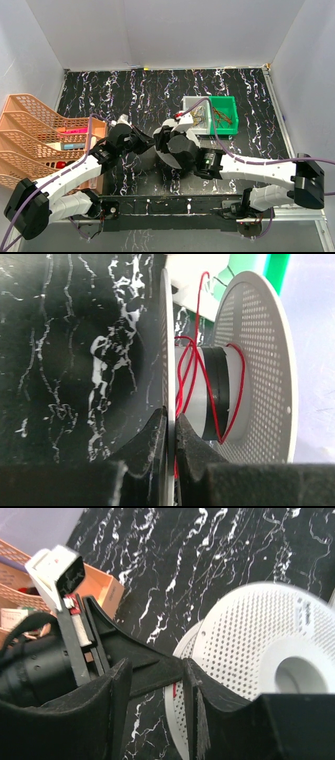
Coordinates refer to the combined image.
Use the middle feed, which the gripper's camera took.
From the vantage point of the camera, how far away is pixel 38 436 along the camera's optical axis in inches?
8.86

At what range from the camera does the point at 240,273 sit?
0.661ft

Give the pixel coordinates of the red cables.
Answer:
(191, 365)

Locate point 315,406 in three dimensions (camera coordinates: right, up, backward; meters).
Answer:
(0.377, -0.067, -0.648)

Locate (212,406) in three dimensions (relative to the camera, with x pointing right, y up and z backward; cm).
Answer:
(3.4, -2.0, -19.5)

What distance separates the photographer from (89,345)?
245 millimetres

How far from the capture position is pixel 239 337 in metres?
0.209

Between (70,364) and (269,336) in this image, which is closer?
(269,336)

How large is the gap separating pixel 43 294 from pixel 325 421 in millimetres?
678

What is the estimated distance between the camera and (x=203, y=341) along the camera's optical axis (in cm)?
41.9

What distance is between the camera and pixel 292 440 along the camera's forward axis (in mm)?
130

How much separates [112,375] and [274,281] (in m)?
0.333

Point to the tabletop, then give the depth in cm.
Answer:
[15, 356], 19.3 cm

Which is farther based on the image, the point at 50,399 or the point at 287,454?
the point at 50,399

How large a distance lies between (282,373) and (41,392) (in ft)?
0.605

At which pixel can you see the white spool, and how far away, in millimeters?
[261, 356], 171 millimeters

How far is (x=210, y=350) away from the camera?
0.213 metres

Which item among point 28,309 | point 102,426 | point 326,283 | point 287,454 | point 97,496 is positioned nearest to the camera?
point 97,496

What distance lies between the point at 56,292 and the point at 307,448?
68.4cm

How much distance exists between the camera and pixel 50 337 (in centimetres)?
21.2
